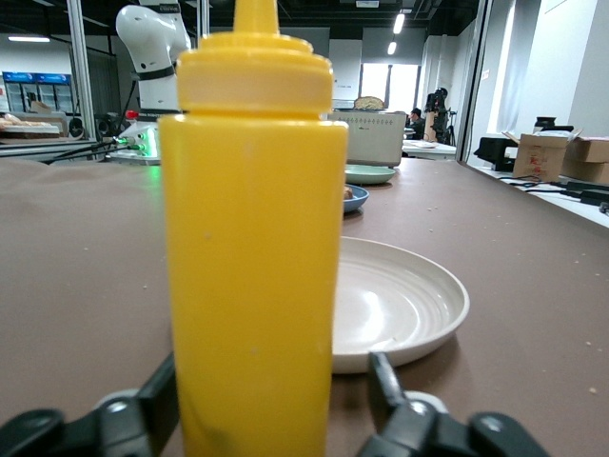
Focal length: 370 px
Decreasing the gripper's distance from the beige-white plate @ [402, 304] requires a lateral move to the right.
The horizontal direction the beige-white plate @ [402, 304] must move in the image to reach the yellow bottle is left.
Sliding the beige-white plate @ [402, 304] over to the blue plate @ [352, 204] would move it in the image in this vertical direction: up.
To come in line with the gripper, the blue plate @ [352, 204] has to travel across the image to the left.
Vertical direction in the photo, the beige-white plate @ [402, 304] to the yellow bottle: up.
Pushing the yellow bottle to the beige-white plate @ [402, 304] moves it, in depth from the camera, farther
